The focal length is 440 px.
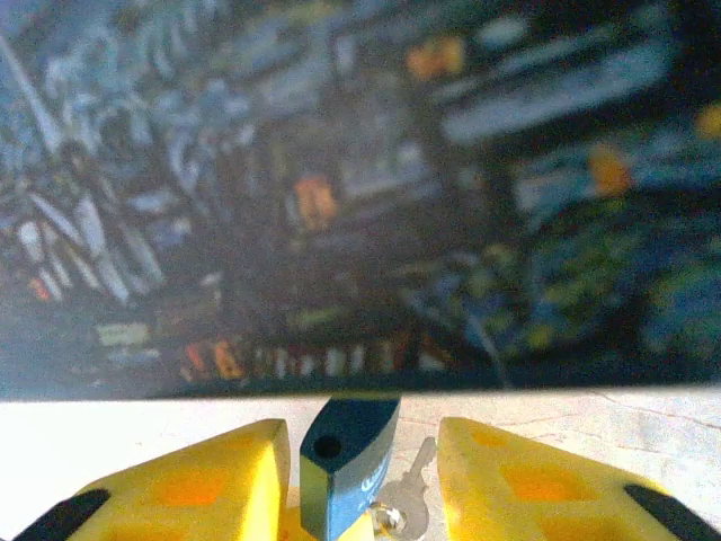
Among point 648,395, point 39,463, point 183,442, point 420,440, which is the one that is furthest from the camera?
point 39,463

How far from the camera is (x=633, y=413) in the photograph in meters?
0.100

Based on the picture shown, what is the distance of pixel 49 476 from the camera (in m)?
0.306

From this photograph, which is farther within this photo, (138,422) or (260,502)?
(138,422)

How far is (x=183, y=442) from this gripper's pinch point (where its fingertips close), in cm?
14.1

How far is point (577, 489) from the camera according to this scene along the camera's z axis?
0.204 ft

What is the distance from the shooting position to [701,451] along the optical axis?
0.318 ft

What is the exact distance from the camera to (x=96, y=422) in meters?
0.234

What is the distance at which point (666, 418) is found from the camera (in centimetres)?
9.7

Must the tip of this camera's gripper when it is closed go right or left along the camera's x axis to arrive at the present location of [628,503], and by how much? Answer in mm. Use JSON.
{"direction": "right", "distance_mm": 34}

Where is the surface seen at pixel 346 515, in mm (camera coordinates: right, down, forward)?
(-2, 49, 89)

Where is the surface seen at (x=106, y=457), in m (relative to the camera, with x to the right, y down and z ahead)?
(-0.140, 0.104, 0.247)

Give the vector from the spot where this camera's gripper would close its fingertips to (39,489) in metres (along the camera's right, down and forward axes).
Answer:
(-0.237, 0.127, 0.235)

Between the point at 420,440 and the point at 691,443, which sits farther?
the point at 420,440

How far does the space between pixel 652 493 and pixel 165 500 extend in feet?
0.224

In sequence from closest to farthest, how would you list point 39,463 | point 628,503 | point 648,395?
1. point 628,503
2. point 648,395
3. point 39,463

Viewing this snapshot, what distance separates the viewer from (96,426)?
0.237 meters

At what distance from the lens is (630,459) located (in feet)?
0.345

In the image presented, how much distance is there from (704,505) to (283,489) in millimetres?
97

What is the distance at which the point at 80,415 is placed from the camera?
240mm

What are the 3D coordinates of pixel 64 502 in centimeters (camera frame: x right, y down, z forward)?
(-4.0, 3.2, 6.1)

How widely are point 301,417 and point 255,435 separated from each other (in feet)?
0.251

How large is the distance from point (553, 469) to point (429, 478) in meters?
0.078

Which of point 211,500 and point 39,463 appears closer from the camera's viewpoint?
point 211,500

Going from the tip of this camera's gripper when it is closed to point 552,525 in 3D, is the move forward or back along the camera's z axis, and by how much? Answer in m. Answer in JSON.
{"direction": "back", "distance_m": 0.035}

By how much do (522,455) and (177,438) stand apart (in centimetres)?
17.5
